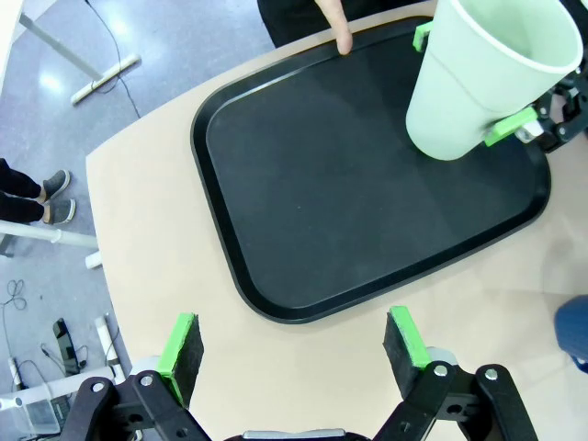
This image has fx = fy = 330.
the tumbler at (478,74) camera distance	143 millimeters
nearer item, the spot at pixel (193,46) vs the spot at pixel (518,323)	the spot at pixel (518,323)
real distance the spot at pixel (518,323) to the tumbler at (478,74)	252 millimeters
